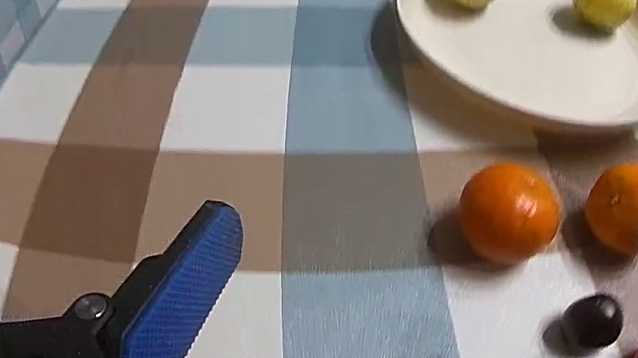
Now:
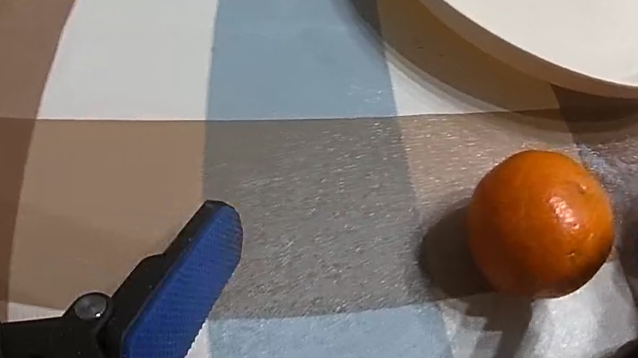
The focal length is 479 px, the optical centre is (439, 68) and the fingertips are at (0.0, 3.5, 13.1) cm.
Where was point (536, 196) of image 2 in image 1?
[502, 191]
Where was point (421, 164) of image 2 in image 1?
[433, 180]
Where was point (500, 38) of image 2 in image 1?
[491, 95]
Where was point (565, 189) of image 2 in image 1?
[522, 186]
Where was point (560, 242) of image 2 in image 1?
[520, 223]
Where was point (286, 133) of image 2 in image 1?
[340, 160]
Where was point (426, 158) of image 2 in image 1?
[436, 177]
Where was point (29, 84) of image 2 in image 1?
[152, 126]
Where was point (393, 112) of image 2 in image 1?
[414, 147]
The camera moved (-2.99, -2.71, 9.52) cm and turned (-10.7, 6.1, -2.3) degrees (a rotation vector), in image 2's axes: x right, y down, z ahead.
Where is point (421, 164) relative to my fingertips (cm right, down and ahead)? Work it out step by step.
Match in image 1: (433, 180)
Lens distortion: small
Corrected for the turn = (433, 180) rotated by (10.7, -6.1, 2.3) degrees = (380, 88)
Parallax in y = 88 - 164 = -76 px
Pixels from centre = 88 - 68 = 20 px
Depth = (focal length * move down - pixels from centre * move ahead) / parallax = (479 * (-2.71) - 20 * 9.52) / (-76) = (-1298.09 - 190.4) / (-76) = -1488.49 / (-76) = 19.6 cm
Right of the camera = (x - centre x) * depth / focal length = (421 - 439) * 19.6 / 479 = -0.7 cm
Down from the camera = (y - centre y) * depth / focal length = (164 - 68) * 19.6 / 479 = 3.9 cm
Offset = (right, down, depth) - fingertips = (-0.7, 3.9, 19.6) - (0.0, 3.5, 13.1) = (-0.7, 0.4, 6.5) cm
Between the fingers? no
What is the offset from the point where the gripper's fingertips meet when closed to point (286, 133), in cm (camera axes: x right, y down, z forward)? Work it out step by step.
Match in image 1: (340, 160)
Lens distortion: small
Corrected for the turn = (340, 160) rotated by (10.7, -6.1, 2.3) degrees = (286, 66)
Parallax in y = 66 - 133 = -67 px
Pixels from centre = 66 - 68 = -2 px
Depth = (focal length * move down - pixels from centre * move ahead) / parallax = (479 * (-2.71) - (-2) * 9.52) / (-67) = (-1298.09 - (-19.04)) / (-67) = -1279.05 / (-67) = 19.1 cm
Right of the camera ≈ -6.4 cm
Down from the camera ≈ 2.7 cm
Offset = (right, down, depth) - fingertips = (-6.4, 2.7, 19.1) - (0.0, 3.5, 13.1) = (-6.4, -0.8, 6.0) cm
Between the fingers? no
